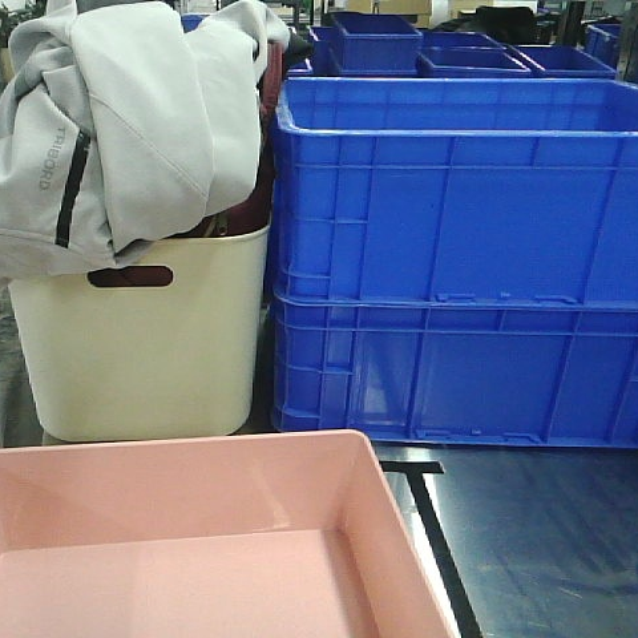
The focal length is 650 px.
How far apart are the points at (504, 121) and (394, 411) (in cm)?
42.2
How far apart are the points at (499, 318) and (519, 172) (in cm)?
14.1
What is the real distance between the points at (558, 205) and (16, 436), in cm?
58.5
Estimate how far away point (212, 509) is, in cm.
55.8
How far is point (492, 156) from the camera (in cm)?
56.2
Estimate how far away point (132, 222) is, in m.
0.483
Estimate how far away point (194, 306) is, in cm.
60.9
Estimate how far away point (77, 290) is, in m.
0.593
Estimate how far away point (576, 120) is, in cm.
82.8
